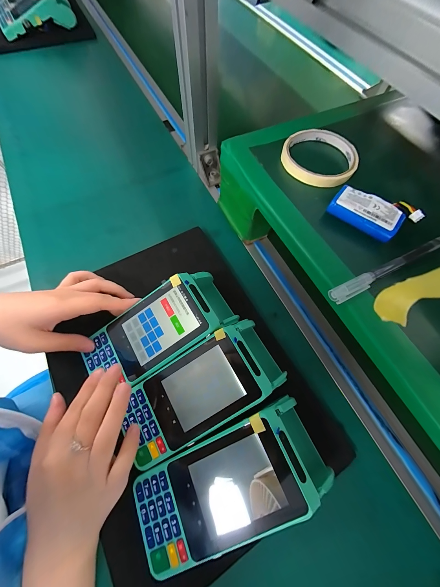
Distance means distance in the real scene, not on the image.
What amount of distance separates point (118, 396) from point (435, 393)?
0.842 ft

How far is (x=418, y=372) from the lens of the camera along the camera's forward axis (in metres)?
0.189

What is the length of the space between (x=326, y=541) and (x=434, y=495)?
0.251 meters

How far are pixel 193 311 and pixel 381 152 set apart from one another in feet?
1.763

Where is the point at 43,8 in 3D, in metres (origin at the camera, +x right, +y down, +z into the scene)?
(-0.412, -0.668, 0.535)

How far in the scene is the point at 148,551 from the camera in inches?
7.49

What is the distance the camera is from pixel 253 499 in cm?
18.3

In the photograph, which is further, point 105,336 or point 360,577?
point 360,577

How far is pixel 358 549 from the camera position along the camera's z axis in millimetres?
351

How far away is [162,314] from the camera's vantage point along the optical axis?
246mm

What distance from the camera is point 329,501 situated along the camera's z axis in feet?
1.404

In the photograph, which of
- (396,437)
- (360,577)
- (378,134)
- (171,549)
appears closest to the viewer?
(171,549)

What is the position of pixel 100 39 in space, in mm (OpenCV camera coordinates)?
(-306, -653, 588)

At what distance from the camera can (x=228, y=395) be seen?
215 mm

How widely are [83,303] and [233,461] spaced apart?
203 mm

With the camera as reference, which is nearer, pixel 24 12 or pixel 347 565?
pixel 347 565

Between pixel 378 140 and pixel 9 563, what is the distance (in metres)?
0.766

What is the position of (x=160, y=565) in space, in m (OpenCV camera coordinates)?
(-0.048, 0.220, 0.185)

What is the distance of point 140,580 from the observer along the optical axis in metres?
0.195

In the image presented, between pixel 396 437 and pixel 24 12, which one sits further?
pixel 24 12

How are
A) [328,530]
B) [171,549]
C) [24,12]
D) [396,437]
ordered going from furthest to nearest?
[24,12] → [328,530] → [396,437] → [171,549]

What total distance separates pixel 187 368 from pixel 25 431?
16.2cm

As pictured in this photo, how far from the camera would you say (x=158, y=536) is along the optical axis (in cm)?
19.1
